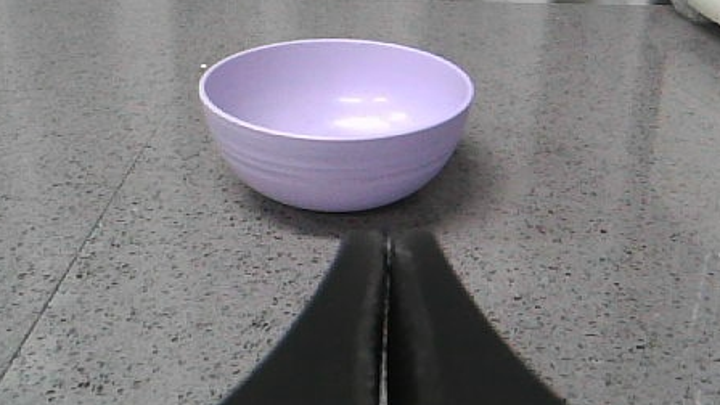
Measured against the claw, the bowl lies left.
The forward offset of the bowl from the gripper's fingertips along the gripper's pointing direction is 305 millimetres.
